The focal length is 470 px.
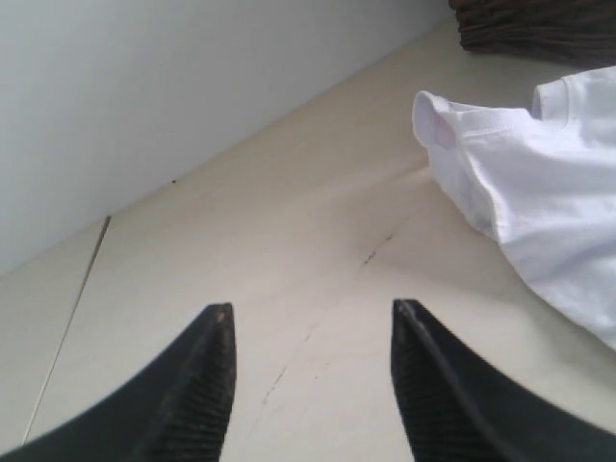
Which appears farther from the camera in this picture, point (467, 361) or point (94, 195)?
point (94, 195)

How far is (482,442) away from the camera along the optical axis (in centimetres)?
6.3

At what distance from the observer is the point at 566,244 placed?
0.28 metres

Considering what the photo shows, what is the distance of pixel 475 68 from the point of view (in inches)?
20.24

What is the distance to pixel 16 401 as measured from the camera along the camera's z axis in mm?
495

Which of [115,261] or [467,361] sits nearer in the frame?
[467,361]

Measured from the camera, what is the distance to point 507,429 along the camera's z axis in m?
0.07

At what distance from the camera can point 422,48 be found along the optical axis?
61.7 cm

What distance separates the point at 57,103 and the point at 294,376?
50.1 centimetres

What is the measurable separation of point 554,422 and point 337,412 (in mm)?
254

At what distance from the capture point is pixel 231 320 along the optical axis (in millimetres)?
115

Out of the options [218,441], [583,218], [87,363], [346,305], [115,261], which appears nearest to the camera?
[218,441]

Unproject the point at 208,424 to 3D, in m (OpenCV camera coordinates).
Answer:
(-0.019, 0.043, 0.095)

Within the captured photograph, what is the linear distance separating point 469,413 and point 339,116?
1.800ft

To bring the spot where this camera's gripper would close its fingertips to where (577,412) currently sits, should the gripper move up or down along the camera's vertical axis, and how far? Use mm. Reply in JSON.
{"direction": "down", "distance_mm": 68}

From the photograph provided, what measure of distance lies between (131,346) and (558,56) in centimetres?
48.2

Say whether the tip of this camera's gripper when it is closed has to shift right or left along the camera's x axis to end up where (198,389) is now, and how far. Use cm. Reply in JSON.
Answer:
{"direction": "left", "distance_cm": 2.1}

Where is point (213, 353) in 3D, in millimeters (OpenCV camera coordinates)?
(-19, 29, 97)

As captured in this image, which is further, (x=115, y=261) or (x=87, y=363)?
(x=115, y=261)

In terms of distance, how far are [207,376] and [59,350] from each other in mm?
516

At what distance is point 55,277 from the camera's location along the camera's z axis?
0.68m

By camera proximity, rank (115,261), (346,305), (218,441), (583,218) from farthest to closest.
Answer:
(115,261) → (346,305) → (583,218) → (218,441)

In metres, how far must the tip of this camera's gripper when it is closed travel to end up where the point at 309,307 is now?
0.26

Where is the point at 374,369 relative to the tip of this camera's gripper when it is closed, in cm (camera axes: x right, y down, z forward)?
(4.3, 7.2, 19.0)

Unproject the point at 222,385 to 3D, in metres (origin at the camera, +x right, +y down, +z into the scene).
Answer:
(-0.019, 0.039, 0.106)

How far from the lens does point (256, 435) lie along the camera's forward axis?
0.32 m

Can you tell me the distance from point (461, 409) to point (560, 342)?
0.749 ft
